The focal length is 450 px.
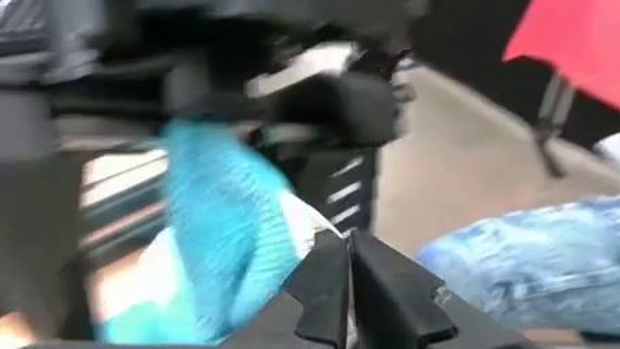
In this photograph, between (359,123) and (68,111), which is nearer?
(68,111)

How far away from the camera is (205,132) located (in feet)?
0.429

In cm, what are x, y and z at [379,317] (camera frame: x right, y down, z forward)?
(1.2, 2.6, 7.9)

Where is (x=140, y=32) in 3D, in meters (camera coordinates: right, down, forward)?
(-0.038, -0.032, 0.100)

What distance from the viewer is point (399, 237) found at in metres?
1.447

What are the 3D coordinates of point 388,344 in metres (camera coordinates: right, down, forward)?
(0.013, 0.029, 0.075)

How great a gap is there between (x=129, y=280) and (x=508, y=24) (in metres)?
1.781

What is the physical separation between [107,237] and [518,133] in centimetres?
176.5

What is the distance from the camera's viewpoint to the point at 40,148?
106 millimetres

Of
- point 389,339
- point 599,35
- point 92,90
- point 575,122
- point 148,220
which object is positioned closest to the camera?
point 389,339

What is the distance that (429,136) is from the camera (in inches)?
71.84

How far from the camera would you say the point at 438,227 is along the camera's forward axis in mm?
1484

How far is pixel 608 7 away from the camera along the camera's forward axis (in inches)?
53.12

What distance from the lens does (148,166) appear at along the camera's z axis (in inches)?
19.02

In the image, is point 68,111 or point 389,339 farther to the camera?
point 68,111

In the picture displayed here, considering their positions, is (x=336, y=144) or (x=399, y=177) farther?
(x=399, y=177)

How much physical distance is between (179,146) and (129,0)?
0.145 feet

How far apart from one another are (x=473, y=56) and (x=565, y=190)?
0.698 metres

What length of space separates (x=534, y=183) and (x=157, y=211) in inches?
60.48

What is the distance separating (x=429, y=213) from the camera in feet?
4.990

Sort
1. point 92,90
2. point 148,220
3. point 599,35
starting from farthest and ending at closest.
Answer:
point 599,35, point 148,220, point 92,90

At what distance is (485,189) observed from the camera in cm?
161.6

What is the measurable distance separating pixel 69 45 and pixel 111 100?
20 millimetres
